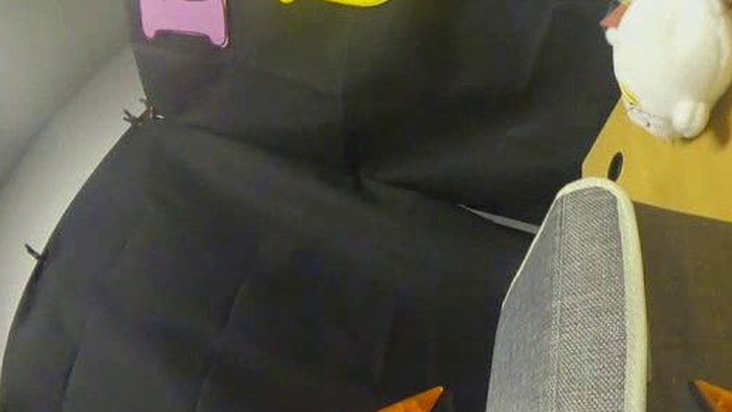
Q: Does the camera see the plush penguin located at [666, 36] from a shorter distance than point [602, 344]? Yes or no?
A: No.
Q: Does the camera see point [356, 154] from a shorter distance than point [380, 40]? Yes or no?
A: No.
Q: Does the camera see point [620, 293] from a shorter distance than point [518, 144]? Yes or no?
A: Yes.
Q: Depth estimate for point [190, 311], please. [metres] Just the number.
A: 0.948
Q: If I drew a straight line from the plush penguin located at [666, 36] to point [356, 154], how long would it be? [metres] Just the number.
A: 0.923
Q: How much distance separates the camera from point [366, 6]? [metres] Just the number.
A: 0.835
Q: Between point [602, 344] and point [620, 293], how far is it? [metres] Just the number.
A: 0.029
